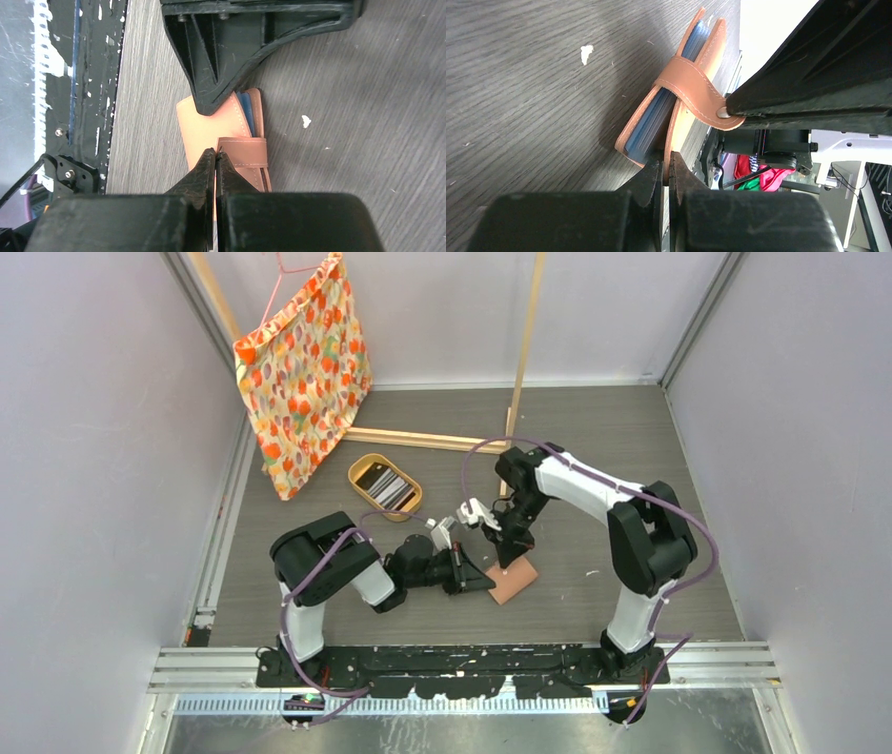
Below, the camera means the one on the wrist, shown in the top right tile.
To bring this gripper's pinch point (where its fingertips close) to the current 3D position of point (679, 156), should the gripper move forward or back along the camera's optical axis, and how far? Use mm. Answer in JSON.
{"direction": "back", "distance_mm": 20}

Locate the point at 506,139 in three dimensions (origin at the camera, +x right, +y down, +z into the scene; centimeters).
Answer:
(-5.6, 0.4, 7.7)

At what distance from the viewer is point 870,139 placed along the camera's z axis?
11.01 inches

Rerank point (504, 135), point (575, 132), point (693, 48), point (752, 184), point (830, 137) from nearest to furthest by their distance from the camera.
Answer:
1. point (504, 135)
2. point (575, 132)
3. point (693, 48)
4. point (830, 137)
5. point (752, 184)

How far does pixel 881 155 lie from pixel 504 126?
0.374 meters

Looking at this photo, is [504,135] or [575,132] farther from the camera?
[575,132]

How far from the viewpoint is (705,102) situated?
0.126 m

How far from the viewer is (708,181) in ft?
1.152

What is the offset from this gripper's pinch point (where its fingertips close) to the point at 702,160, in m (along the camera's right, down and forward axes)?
(0.050, 0.031, 0.180)

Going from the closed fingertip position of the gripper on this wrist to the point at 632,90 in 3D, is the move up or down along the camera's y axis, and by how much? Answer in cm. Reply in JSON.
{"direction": "up", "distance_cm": 4.2}

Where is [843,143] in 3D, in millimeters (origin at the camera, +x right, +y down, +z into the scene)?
(228, 21, 294)

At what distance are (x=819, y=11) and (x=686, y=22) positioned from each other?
0.426ft

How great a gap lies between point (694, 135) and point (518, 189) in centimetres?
22.2

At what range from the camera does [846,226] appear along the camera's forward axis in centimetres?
79.5

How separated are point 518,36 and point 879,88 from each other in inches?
5.02

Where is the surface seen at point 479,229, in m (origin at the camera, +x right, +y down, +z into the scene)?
(-0.027, 0.014, 0.031)

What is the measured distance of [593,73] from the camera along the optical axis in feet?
0.368

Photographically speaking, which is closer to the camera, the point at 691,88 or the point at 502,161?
the point at 502,161

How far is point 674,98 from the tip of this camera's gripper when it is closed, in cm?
3.8

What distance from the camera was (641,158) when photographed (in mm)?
126

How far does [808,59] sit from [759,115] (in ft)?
0.114

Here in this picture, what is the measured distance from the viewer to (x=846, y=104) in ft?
0.298

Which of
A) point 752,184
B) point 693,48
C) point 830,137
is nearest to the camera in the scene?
point 693,48

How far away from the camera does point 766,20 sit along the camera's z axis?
53.7 cm

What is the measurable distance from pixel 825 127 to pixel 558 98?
0.121 m

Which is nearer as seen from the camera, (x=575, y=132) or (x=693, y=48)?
(x=575, y=132)

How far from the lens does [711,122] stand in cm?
12.6
